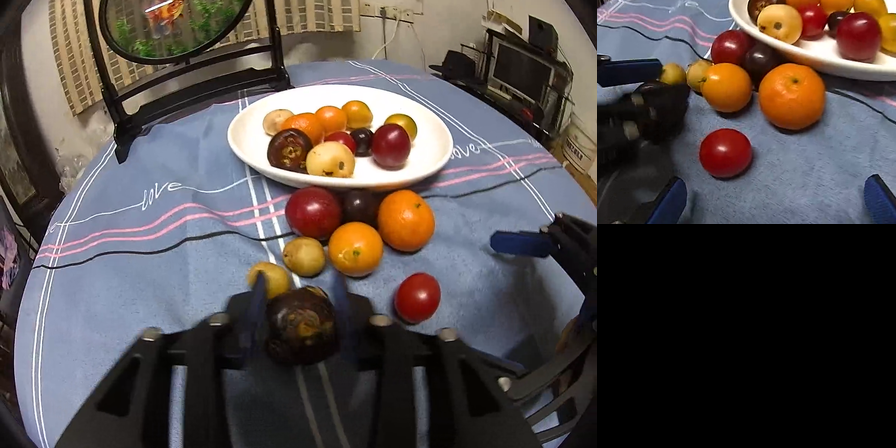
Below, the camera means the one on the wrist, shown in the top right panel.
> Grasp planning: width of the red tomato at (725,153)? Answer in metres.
Approximately 0.031 metres
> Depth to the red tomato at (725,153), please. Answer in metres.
Approximately 0.122 metres
